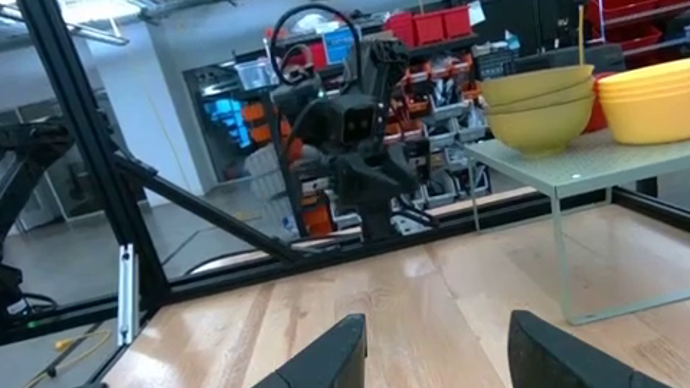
<question>What translation of the gripper, in its own frame, lands the fingertips on the yellow mini bowl at x=682, y=69?
A: 23.6 centimeters to the right, then 6.1 centimeters down, then 32.0 centimeters forward
B: 23.6 centimeters to the right, then 6.1 centimeters up, then 32.0 centimeters forward
C: 23.6 centimeters to the left, then 6.1 centimeters up, then 32.0 centimeters forward
D: 23.6 centimeters to the left, then 6.1 centimeters down, then 32.0 centimeters forward</question>
<answer>B</answer>
<question>Is the gripper going to be short of the plain yellow bowl at x=538, y=131 even after moving 20 centimeters in the direction it points?
A: Yes
B: No</question>
<answer>A</answer>
<question>How far is the plain yellow bowl at x=538, y=131 laterally from where the fingertips are?
A: 14.3 centimeters to the left
B: 14.3 centimeters to the right</question>
<answer>B</answer>
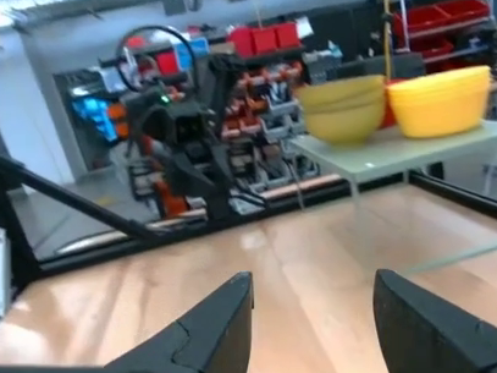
<question>What translation of the gripper, in its own frame, lands the fingertips on the plain yellow bowl at x=327, y=93?
A: 5.8 centimeters to the right, then 2.9 centimeters down, then 41.1 centimeters forward
B: 5.8 centimeters to the left, then 2.9 centimeters up, then 41.1 centimeters forward
C: 5.8 centimeters to the left, then 2.9 centimeters down, then 41.1 centimeters forward
D: 5.8 centimeters to the right, then 2.9 centimeters up, then 41.1 centimeters forward</question>
<answer>D</answer>
